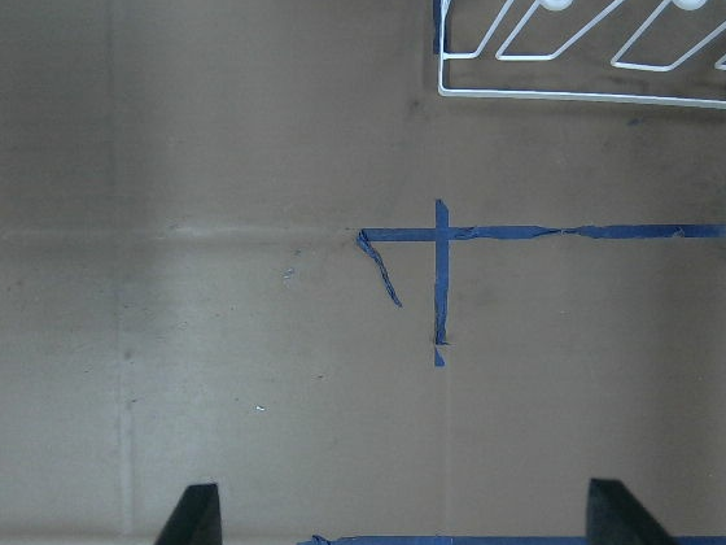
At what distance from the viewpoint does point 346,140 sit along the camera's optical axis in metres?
0.46

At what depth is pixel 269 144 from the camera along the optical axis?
0.46 metres

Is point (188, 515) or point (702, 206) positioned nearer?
point (188, 515)

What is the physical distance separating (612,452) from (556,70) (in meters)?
0.29

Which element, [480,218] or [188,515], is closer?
[188,515]

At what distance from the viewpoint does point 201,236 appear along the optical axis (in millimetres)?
463

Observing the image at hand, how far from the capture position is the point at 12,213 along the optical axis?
46.4 cm

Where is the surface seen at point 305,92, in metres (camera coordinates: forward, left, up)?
(0.458, 0.044, 0.136)

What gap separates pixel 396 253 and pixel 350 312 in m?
0.06

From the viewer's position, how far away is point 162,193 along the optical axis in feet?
1.52

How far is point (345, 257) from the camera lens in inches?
18.16

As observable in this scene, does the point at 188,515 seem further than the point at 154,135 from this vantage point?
No

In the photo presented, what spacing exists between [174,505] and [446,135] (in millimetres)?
356

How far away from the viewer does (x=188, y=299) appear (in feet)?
1.52

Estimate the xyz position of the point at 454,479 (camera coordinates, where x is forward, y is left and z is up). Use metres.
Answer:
(0.464, -0.070, -0.160)

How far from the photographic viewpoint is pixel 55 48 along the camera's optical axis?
1.507 feet

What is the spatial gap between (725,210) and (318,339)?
32.2 centimetres

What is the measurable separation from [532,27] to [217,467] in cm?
41.2

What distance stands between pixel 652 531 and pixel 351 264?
35.4cm

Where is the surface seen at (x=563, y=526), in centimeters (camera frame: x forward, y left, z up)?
(46.4, -15.4, -19.5)

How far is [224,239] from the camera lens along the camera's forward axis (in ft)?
1.52
